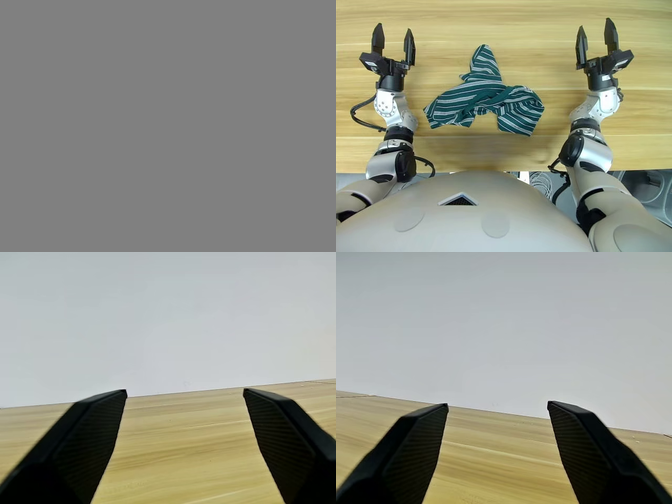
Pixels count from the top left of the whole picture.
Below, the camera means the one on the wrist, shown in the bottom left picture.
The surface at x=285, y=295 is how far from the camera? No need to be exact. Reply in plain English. Approximately 601 millimeters.
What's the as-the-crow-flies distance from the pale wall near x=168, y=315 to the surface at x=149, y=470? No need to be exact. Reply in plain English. 493 millimeters
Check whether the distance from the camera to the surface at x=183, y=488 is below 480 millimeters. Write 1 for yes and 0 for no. 1
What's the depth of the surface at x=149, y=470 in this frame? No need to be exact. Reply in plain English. About 247 millimeters.
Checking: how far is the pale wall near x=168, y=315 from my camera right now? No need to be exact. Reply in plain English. Looks like 557 millimeters.
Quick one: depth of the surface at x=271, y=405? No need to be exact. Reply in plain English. It's about 71 millimeters away.
